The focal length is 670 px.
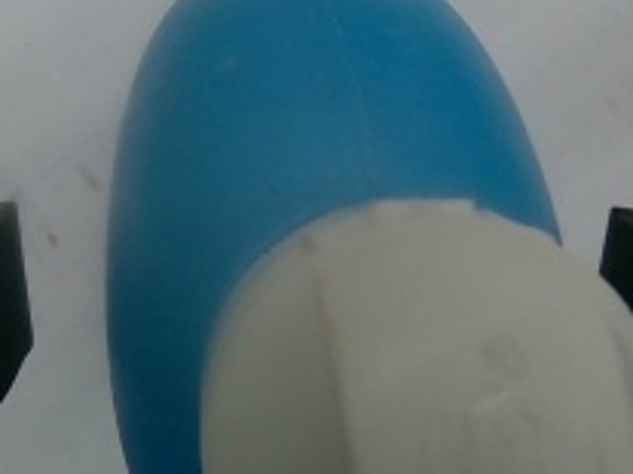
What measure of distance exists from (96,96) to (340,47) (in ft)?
0.561

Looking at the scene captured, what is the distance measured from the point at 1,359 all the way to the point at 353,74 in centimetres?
6.3

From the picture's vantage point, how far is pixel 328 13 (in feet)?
0.237

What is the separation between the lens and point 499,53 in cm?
24.4

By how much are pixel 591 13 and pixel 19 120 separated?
0.208m

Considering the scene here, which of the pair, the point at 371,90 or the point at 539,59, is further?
the point at 539,59

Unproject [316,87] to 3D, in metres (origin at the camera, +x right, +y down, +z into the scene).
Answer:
(0.000, -0.015, 0.066)

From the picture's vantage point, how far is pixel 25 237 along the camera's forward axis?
0.715 feet

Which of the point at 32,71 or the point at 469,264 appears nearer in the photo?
the point at 469,264

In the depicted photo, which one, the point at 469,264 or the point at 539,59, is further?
the point at 539,59

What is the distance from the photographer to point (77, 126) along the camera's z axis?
8.58 inches

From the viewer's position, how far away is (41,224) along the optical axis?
218 millimetres

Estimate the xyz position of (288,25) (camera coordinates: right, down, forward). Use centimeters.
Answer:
(-0.3, -2.3, 7.0)

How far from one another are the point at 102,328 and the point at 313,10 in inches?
7.05

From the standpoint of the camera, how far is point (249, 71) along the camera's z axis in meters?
0.068

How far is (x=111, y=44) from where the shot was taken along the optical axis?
0.218 metres

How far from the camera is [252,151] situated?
63mm
